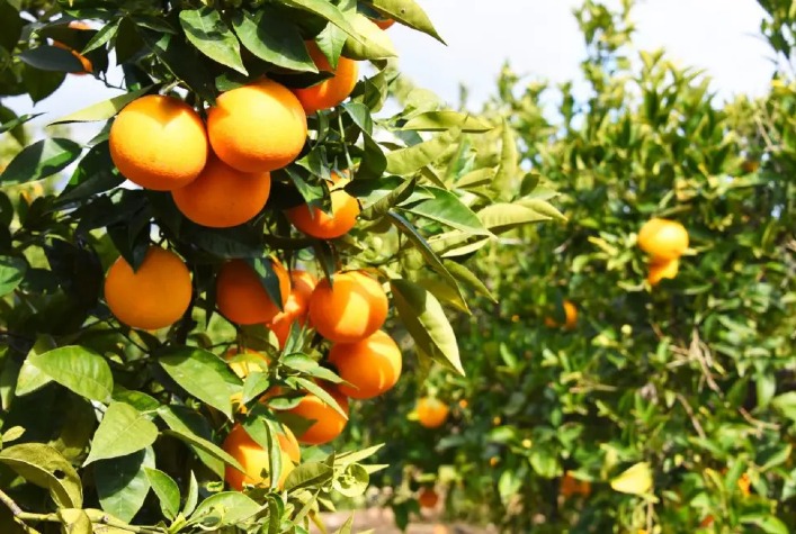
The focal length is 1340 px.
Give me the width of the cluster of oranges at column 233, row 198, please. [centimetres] Roughly 21.2 centimetres.
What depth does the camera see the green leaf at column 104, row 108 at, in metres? About 1.010 metres from the camera.
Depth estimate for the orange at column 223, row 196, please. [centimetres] Approximately 99.9 centimetres.
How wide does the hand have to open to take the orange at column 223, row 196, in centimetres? The orange at column 223, row 196: about 7.2 centimetres.
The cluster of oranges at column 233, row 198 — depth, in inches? Looks like 39.5 inches.
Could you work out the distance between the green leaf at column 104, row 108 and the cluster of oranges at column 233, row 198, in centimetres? 12.0 centimetres or so.
